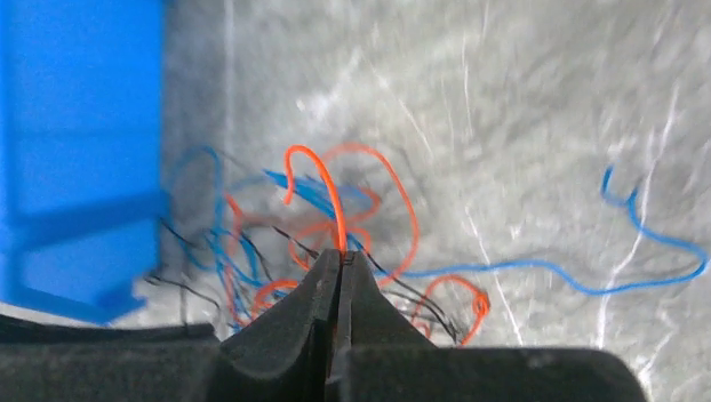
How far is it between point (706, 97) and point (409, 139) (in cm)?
13.5

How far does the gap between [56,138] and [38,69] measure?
35 mm

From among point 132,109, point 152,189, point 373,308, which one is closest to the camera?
point 373,308

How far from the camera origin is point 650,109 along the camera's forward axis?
21.9 cm

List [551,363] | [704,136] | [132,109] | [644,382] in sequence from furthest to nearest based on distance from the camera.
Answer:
[132,109], [644,382], [704,136], [551,363]

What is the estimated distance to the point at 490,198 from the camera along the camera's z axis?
25.2cm

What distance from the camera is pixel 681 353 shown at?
9.06 inches

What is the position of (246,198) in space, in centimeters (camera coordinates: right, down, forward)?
(-6.8, -0.2, 30.9)

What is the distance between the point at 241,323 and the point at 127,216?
99mm

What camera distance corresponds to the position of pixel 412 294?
27.7cm

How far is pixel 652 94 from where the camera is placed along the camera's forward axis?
0.715ft

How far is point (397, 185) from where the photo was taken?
27.0 centimetres

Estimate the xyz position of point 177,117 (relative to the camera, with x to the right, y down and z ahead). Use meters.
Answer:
(-0.115, -0.054, 0.320)

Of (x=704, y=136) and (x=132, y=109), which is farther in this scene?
(x=132, y=109)

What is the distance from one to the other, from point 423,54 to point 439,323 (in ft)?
0.48

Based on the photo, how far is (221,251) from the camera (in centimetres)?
32.4

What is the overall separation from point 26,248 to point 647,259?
0.30 metres

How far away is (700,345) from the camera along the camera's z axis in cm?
22.7

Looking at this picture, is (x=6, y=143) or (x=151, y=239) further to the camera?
(x=151, y=239)

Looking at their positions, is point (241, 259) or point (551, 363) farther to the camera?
point (241, 259)

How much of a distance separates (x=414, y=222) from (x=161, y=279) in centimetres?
18.9

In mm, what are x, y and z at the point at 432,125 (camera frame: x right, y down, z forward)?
(40, -40, 257)

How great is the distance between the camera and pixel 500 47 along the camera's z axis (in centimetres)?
23.9
